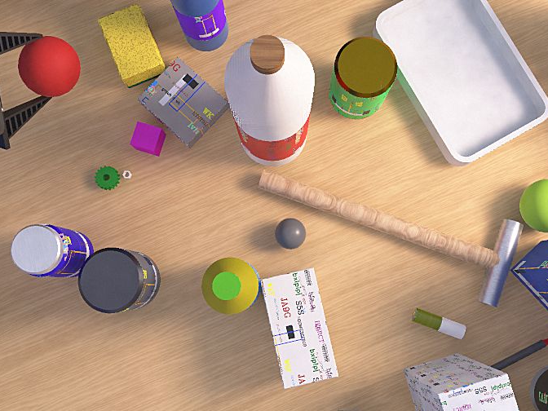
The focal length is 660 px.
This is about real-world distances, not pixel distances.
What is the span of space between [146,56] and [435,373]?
524 millimetres

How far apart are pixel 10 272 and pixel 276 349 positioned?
1.197 feet

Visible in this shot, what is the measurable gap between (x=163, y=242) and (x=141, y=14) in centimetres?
29.5

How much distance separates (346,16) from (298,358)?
1.492 feet

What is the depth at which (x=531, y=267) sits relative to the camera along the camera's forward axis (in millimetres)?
775

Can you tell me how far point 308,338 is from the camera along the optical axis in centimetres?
75.8

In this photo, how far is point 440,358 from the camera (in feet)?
2.725

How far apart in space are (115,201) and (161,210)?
6.1 centimetres

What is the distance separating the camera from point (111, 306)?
0.738 metres

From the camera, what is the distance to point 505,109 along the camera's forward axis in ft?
2.841

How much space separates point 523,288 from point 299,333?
306mm

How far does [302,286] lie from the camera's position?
0.765 meters

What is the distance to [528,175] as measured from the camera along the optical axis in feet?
2.816

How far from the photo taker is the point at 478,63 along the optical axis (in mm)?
874

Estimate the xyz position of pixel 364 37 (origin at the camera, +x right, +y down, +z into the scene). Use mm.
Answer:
(106, -196, 771)

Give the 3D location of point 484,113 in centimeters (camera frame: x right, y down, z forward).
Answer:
(27.8, -12.1, 86.6)

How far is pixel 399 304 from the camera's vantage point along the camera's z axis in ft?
2.762

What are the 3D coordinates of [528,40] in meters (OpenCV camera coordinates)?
(0.342, -0.222, 0.880)
